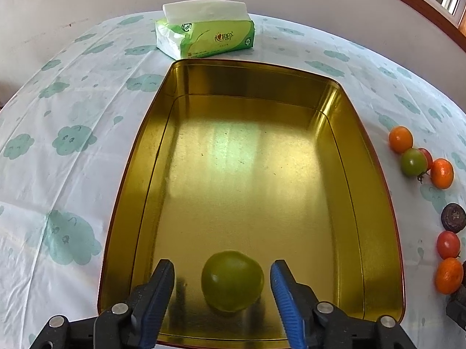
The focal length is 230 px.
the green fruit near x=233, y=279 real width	3.6 cm
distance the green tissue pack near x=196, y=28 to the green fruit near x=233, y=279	30.7 cm
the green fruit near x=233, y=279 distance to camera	11.7 cm
